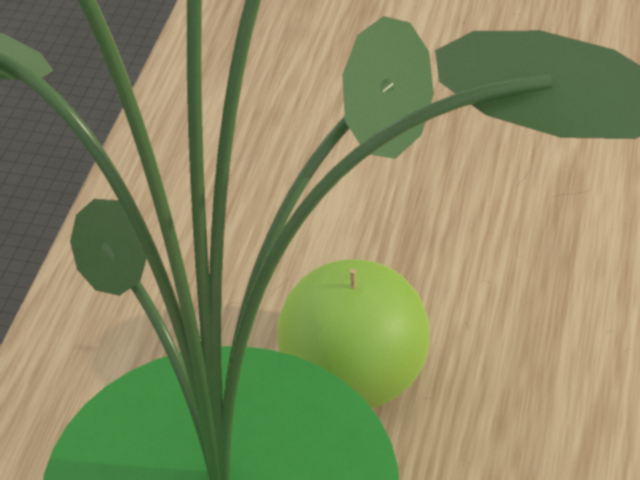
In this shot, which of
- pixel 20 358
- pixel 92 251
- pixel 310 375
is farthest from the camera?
pixel 20 358

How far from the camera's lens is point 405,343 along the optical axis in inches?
23.90

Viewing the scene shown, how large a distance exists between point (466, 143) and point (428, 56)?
31.2 centimetres

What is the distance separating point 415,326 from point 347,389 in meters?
0.108

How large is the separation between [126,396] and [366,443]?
8.9 centimetres

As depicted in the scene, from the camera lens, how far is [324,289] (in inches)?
24.09

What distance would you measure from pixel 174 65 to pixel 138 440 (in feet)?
1.206

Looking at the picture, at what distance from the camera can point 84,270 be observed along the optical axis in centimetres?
49.0

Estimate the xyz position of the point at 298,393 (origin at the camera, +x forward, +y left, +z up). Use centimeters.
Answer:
(51.0, 0.8, -5.6)

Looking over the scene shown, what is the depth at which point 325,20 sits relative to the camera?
848 mm

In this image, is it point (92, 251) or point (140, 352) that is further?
point (140, 352)

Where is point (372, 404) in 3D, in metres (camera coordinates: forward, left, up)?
(0.619, -0.023, -0.072)

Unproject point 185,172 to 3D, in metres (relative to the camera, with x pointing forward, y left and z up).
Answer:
(0.756, 0.072, 0.036)

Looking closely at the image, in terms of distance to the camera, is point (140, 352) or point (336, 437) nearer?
point (336, 437)

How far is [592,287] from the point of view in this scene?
2.272 ft

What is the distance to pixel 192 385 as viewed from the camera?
1.460ft

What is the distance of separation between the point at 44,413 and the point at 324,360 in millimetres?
137

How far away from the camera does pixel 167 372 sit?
20.38 inches

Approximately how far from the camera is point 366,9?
85.5 cm

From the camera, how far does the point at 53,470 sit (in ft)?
1.602

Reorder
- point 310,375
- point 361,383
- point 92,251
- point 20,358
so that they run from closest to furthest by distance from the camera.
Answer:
point 92,251 < point 310,375 < point 361,383 < point 20,358

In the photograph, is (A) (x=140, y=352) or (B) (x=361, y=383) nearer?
(B) (x=361, y=383)

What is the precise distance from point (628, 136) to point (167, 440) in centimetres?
21.7
